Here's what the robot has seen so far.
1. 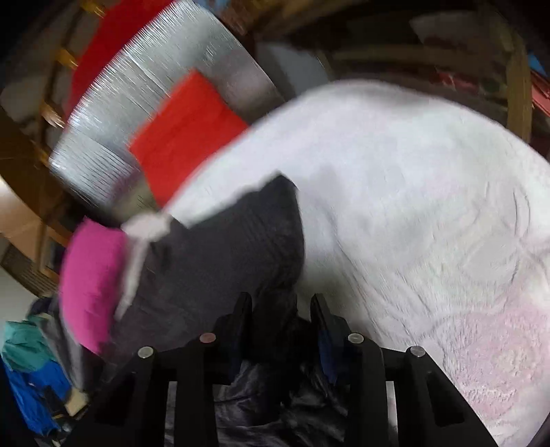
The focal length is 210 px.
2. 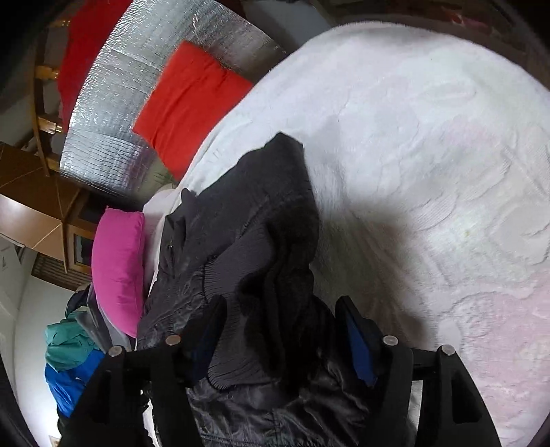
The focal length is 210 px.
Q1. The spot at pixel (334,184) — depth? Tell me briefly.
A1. Its depth is about 16.9 cm.

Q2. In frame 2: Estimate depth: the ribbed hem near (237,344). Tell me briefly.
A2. Its depth is about 10.0 cm.

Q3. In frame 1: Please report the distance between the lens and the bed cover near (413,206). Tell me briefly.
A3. About 15.5 cm.

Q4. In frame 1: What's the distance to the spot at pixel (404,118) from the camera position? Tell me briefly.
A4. About 21.0 cm from the camera.

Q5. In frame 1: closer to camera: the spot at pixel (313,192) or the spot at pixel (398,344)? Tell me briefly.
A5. The closer one is the spot at pixel (398,344).

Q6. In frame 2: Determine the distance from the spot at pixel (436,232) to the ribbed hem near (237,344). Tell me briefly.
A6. I get 13.2 cm.

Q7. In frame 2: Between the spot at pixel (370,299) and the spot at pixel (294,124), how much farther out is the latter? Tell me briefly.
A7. 11.1 cm behind.

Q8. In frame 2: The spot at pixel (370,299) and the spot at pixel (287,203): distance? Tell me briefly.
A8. Looks like 8.4 cm.

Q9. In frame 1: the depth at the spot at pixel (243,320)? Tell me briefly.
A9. Its depth is about 9.3 cm.

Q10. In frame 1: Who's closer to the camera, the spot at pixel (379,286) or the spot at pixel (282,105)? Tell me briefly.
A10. the spot at pixel (379,286)

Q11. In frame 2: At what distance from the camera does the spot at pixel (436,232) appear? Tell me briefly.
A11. About 10.3 cm.

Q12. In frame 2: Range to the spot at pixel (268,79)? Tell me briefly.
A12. Roughly 36.6 cm from the viewpoint.

